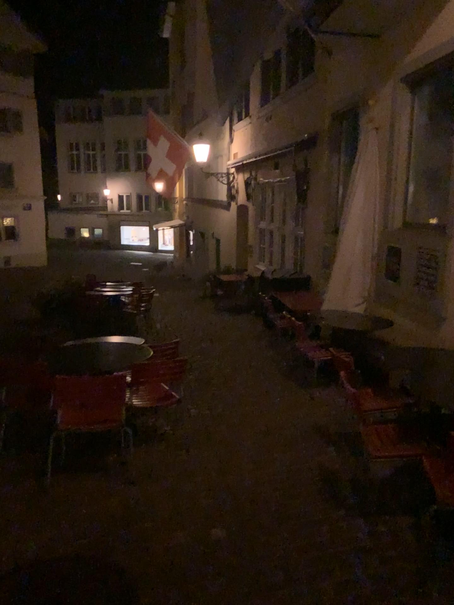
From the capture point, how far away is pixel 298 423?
4.35 m

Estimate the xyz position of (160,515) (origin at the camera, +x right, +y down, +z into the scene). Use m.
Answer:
(-0.38, 1.27, 2.91)

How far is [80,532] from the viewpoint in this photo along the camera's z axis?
8.96 feet

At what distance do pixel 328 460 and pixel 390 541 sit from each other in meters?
0.99

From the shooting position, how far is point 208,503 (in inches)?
120

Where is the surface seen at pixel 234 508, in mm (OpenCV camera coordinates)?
(48, 1269, 3004)

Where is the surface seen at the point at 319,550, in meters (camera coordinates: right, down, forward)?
(0.47, 1.30, 2.56)

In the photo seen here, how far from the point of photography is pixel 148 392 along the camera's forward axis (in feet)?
12.0

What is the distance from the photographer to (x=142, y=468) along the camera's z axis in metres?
3.53

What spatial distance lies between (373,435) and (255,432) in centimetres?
142

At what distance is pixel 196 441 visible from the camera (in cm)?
401

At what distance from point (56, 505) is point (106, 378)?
0.80 metres

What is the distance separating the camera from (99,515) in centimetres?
290

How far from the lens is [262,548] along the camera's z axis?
103 inches

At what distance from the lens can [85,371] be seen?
3471 mm
